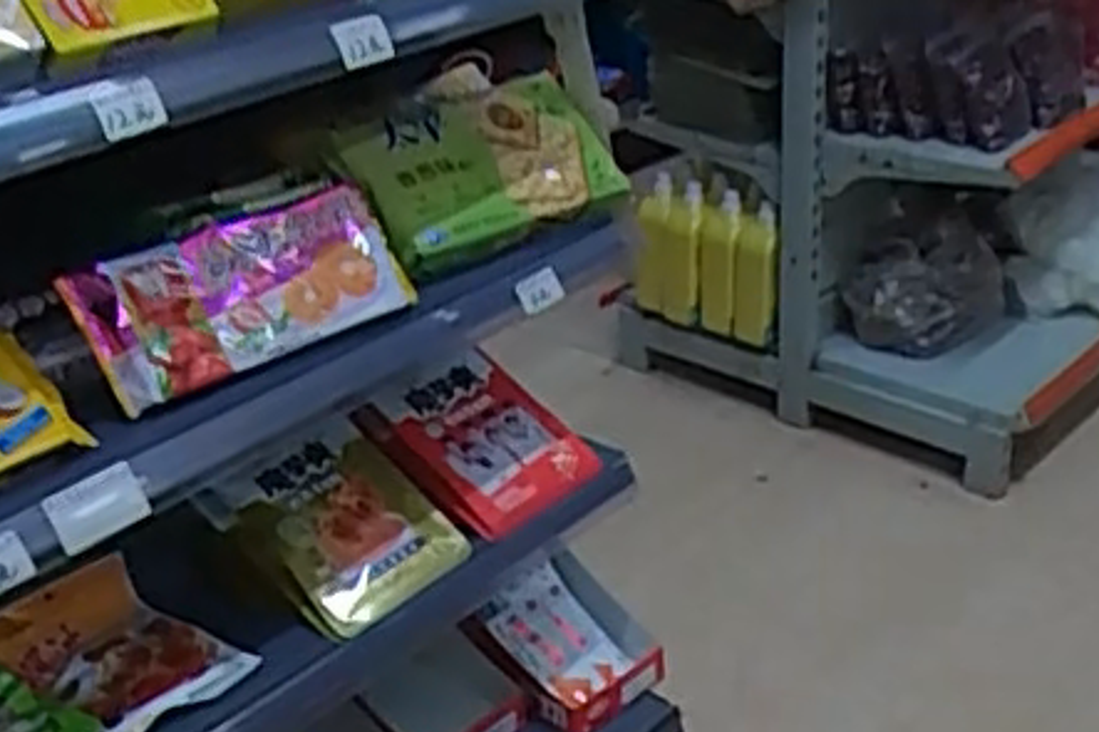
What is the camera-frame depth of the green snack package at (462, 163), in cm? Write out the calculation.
Edges: (374, 208), (584, 116)
Real span parallel to the image plane: about 15.2 cm
Span in pixels = sqrt((584 - 374)^2 + (208 - 116)^2) = 229 px
Focal length: about 1390 px
Depth = focal length * real span / span in pixels = 1390 * 15.2 / 229 = 92.3 cm
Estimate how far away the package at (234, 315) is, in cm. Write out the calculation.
Edges: (90, 350), (382, 231)
Real span parallel to the image plane: about 18.8 cm
Span in pixels = sqrt((382 - 90)^2 + (350 - 231)^2) = 315 px
Depth = focal length * real span / span in pixels = 1390 * 18.8 / 315 = 83.0 cm
